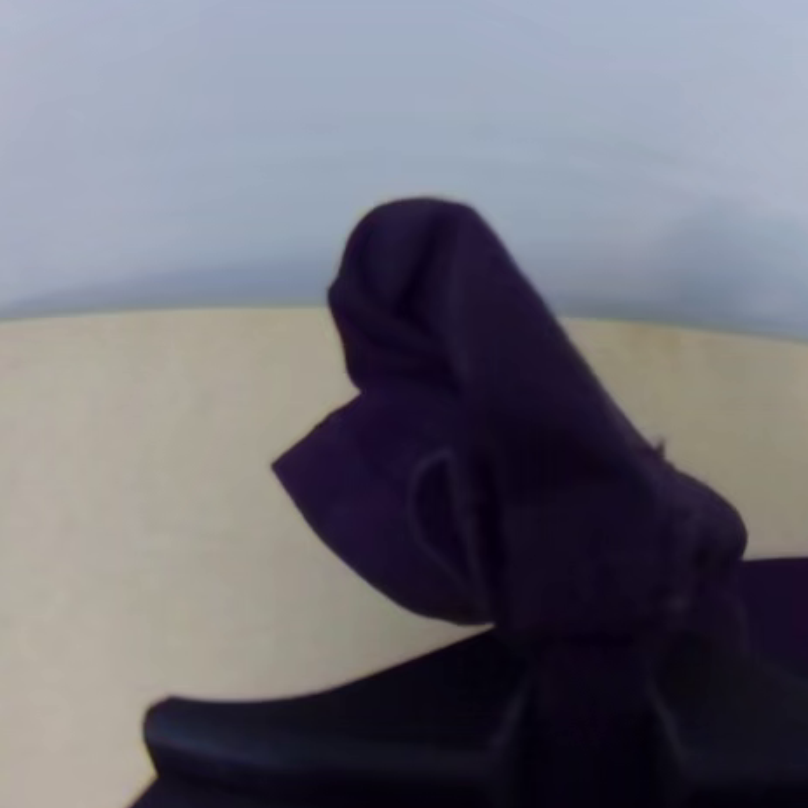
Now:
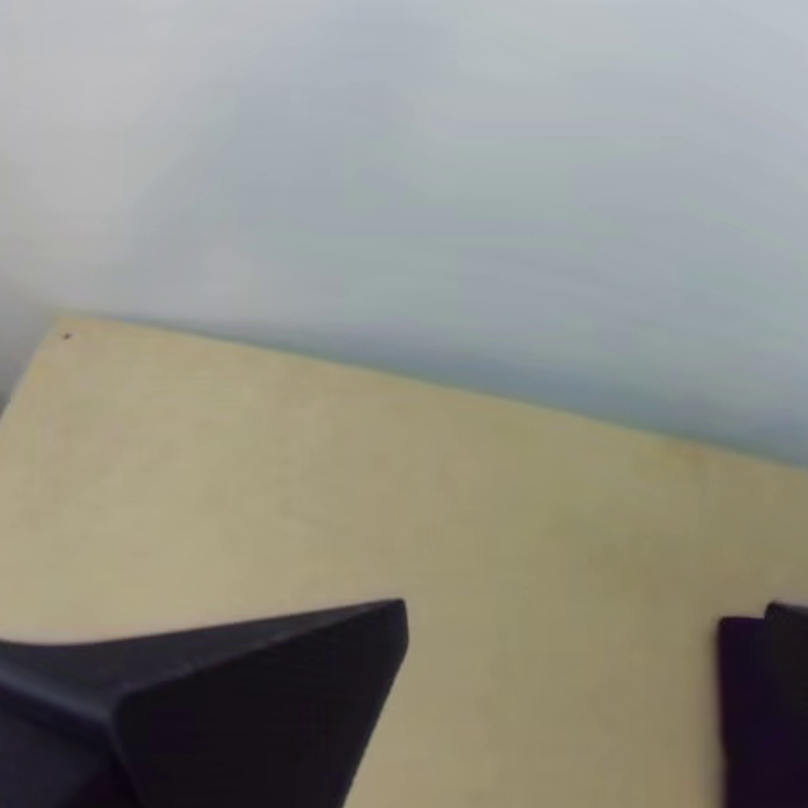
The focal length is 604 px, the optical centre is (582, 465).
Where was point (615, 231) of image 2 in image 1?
[527, 59]
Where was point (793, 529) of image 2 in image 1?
[797, 419]
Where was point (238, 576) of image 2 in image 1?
[112, 628]
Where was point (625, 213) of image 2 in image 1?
[539, 33]
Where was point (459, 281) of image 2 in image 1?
[321, 166]
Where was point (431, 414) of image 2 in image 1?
[317, 348]
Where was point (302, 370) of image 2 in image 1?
[149, 329]
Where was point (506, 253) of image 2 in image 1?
[378, 115]
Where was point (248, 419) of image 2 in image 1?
[92, 412]
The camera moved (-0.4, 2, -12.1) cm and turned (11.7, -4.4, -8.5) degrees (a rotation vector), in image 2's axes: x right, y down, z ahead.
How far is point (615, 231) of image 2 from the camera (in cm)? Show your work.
In image 1: (527, 59)
Lens distortion: too large to triangulate
Estimated depth ≈ 40.1 cm
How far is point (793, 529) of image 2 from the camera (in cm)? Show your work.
In image 1: (797, 419)
Lens distortion: too large to triangulate
Estimated depth ≈ 54.2 cm
